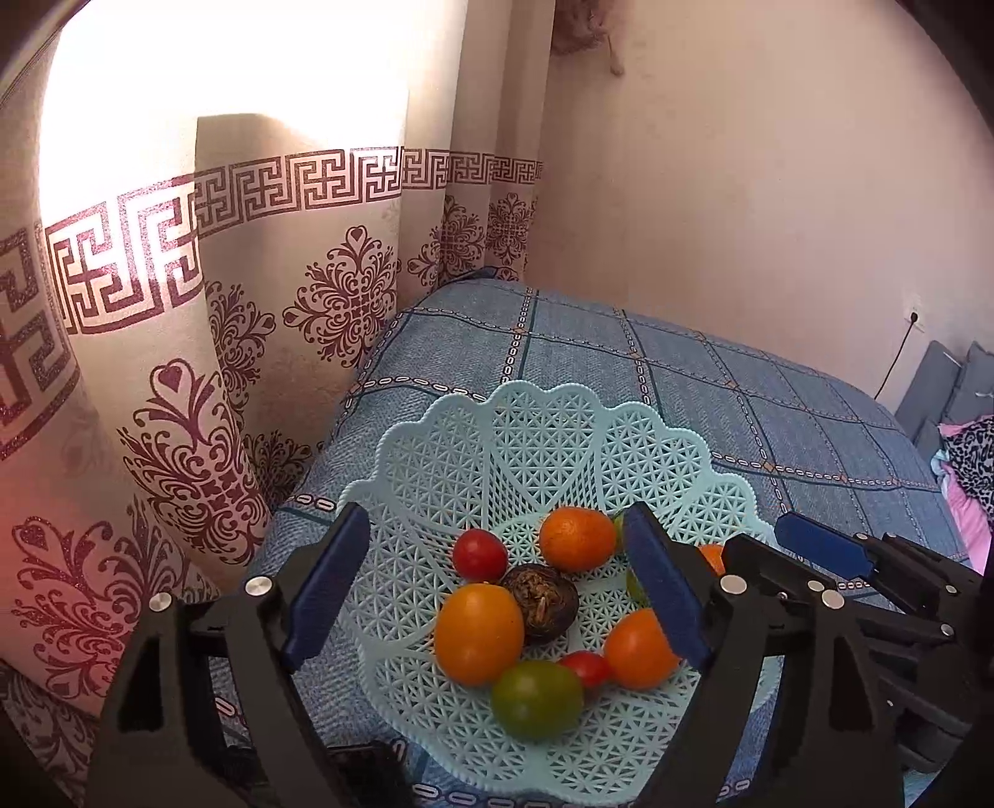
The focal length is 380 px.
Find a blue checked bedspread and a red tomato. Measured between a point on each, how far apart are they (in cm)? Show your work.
Blue checked bedspread: pixel (816, 450), depth ~ 30.3 cm
Red tomato: pixel (478, 554), depth ~ 16.8 cm
Gap in the image plane ~ 35.9 cm
Depth gap = 30.3 - 16.8 = 13.5 cm
Distance = sqrt(gap in the image plane**2 + depth gap**2) = sqrt(35.9**2 + 13.5**2) = 38.4 cm
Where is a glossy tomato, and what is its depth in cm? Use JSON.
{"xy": [536, 700], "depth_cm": 10.2}
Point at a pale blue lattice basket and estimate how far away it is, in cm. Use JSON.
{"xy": [495, 464], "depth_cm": 22.1}
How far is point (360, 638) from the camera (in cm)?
10.9
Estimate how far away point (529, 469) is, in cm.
22.7
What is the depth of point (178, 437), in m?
0.126
